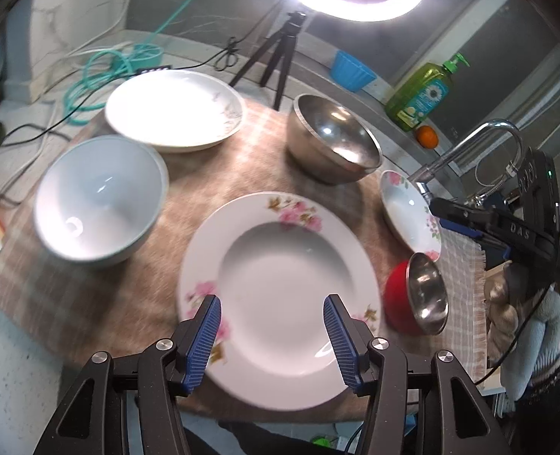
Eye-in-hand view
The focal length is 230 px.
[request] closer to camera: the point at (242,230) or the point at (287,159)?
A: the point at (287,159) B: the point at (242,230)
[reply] B
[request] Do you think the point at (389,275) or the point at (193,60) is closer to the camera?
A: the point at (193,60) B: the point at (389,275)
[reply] B
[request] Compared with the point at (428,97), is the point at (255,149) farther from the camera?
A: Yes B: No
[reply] B
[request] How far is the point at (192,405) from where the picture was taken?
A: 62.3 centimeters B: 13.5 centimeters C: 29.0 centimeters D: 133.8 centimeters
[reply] B
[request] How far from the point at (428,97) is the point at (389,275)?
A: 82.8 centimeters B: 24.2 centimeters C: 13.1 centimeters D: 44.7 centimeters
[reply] D
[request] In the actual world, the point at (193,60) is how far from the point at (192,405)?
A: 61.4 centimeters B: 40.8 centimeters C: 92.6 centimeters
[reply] A
